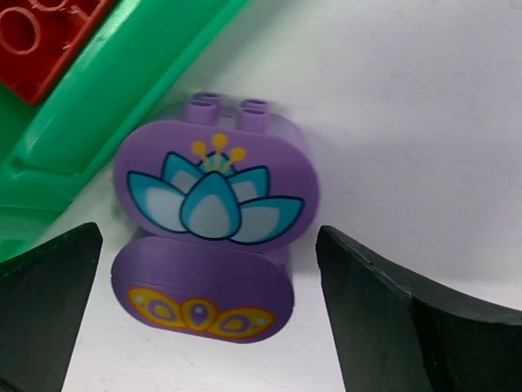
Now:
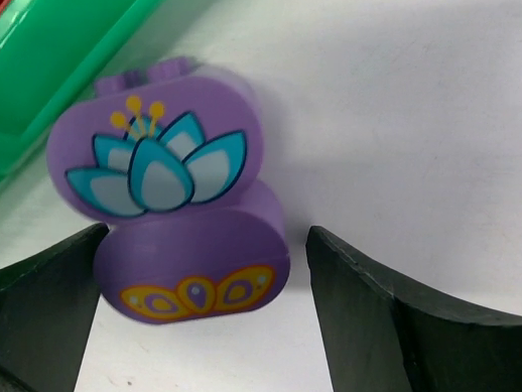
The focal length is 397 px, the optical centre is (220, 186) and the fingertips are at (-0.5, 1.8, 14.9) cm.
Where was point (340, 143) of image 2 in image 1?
[372, 168]
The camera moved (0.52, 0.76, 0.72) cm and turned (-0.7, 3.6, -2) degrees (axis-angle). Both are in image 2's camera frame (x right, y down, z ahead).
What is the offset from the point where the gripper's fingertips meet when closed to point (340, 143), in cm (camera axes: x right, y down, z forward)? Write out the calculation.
Match in image 1: (372, 168)
Lens distortion: small
Corrected for the turn = (372, 168) rotated by (0.7, -3.6, 2) degrees = (345, 168)
Disparity in y = 168 - 143 = 25 px
Pixels from centre = 168 - 186 = -18 px
Depth = (focal length · move down - pixels from centre · move ahead) / disparity = (397 · 0.76 - (-18) · 0.72) / 25 = (301.72 - (-12.96)) / 25 = 314.68 / 25 = 12.6 cm
Right of the camera = (x - centre x) · depth / focal length = (340 - 220) · 12.6 / 397 = 3.8 cm
Down from the camera = (y - centre y) · depth / focal length = (143 - 186) · 12.6 / 397 = -1.4 cm
From the fingertips = (right, down, depth) - fingertips = (3.8, -1.4, 12.6) - (-0.5, 1.8, 14.9) = (4.3, -3.2, -2.3) cm
Between the fingers? no
